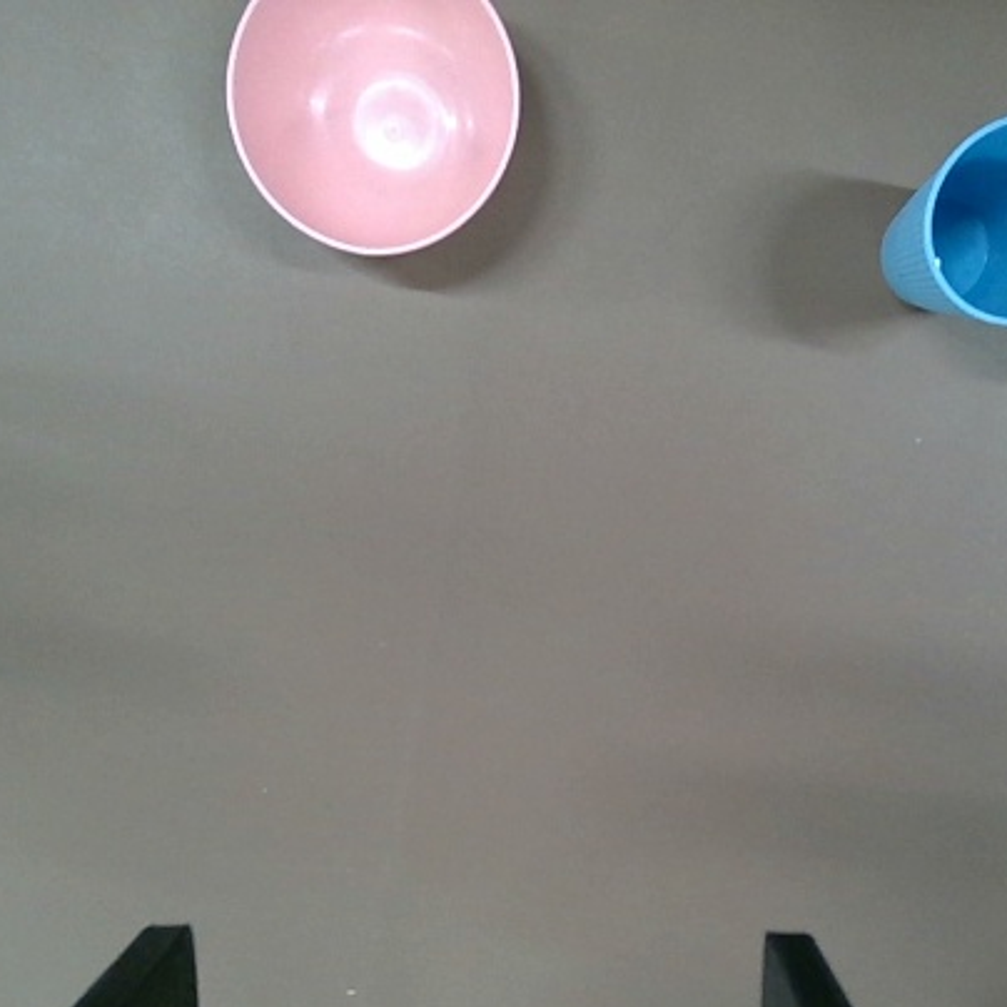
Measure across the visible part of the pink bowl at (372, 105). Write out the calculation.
True span ≈ 13.4 cm
Opposite edges: (233, 127), (517, 127)
Span in pixels = 517 − 233 = 284 px
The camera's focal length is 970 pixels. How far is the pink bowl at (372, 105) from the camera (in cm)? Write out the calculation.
Depth = focal length × true span / span in pixels = 970 × 13.4 / 284 = 45.8 cm
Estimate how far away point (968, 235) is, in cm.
49.2
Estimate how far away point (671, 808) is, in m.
0.569
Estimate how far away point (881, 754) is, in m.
0.556
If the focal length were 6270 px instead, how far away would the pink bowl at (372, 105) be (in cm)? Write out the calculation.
Depth = focal length × true span / span in pixels = 6270 × 13.4 / 284 = 295.8 cm
